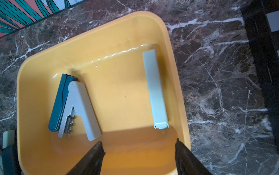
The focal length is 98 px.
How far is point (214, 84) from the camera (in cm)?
19.1
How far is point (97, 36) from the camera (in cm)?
19.5
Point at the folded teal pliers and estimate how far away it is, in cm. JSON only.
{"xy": [58, 106], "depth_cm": 24.9}
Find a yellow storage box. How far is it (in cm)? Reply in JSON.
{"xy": [120, 75], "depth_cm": 23.9}
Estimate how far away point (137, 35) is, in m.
0.202
